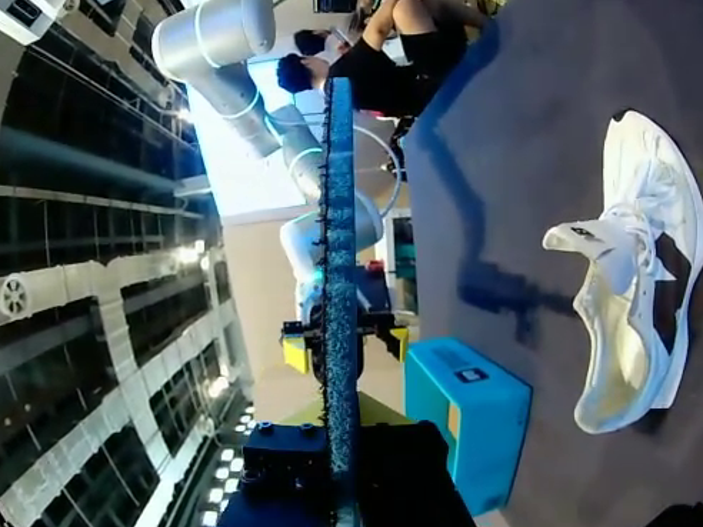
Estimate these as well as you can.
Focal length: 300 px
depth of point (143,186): 4.48 metres.
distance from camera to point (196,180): 5.73 metres.
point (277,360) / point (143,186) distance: 4.32 metres.
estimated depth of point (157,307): 4.75 metres.
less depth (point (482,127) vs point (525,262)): Point (525,262).
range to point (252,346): 2.58 metres.
